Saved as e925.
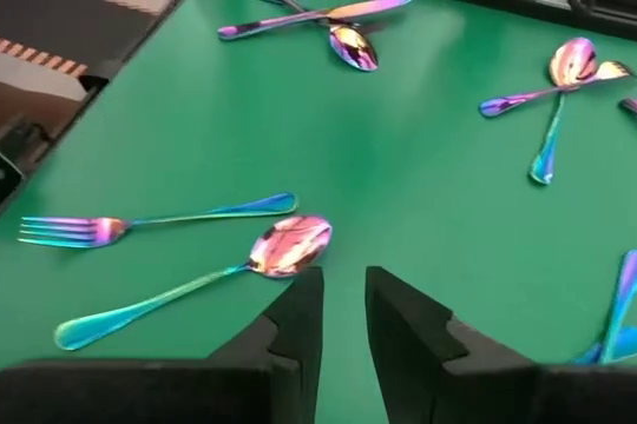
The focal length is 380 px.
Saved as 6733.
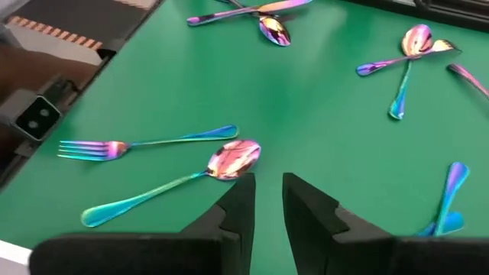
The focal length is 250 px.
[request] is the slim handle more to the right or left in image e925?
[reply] Left.
